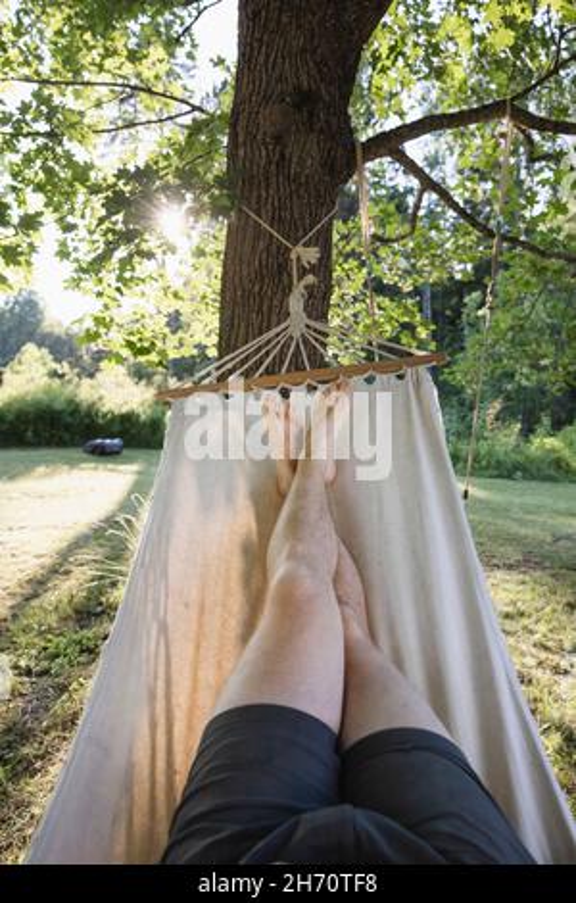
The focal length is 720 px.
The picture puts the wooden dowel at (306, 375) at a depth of 1.9 m.
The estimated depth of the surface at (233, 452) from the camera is 2.0 m.
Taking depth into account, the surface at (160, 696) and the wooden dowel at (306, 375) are 0.9 m apart.
